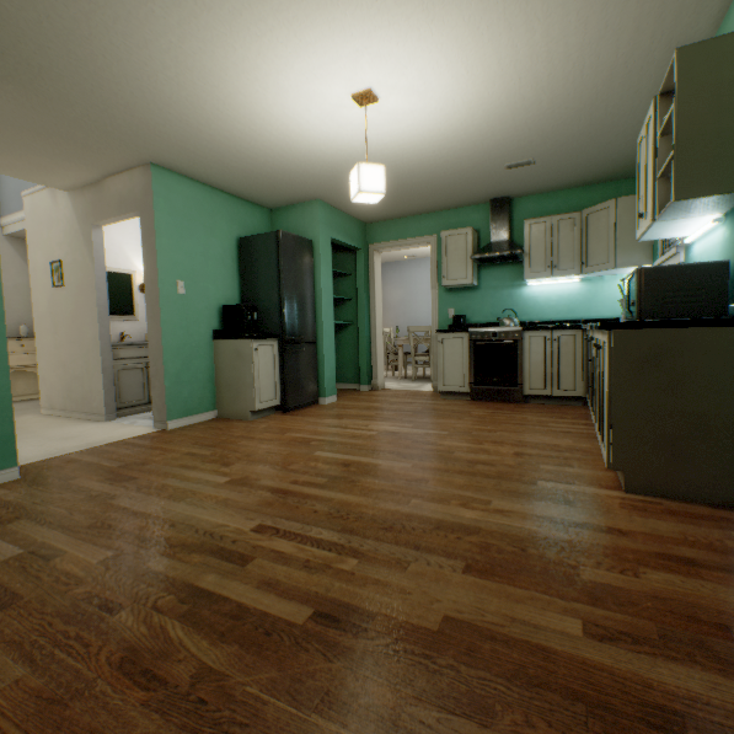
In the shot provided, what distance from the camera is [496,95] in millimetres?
2727

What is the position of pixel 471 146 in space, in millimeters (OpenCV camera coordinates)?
(930, -1967, 3490)

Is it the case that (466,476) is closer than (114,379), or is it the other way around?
(466,476)

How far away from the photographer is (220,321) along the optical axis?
14.2 ft

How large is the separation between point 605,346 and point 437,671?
6.36 ft

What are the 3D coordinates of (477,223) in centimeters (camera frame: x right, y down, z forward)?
(145, -189, 515)

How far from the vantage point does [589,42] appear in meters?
2.25

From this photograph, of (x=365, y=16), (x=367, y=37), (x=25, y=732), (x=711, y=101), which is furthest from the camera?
(x=367, y=37)

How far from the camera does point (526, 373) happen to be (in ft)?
14.9

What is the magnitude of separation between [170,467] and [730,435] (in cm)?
317

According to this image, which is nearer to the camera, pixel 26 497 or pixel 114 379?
pixel 26 497

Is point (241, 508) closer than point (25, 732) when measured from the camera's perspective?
No

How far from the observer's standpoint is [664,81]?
205 cm

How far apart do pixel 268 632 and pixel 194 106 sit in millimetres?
3177

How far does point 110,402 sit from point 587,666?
4682 mm

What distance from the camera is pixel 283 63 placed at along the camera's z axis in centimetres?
232

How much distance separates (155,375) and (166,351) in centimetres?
28

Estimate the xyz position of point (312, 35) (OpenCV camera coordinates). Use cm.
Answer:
(-30, -181, 211)

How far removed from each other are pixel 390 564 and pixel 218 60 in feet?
9.31

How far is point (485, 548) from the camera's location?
159 centimetres

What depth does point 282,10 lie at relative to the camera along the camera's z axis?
76.2 inches

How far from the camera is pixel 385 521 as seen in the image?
1834 mm

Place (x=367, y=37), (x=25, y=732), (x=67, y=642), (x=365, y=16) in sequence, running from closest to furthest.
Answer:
(x=25, y=732) < (x=67, y=642) < (x=365, y=16) < (x=367, y=37)
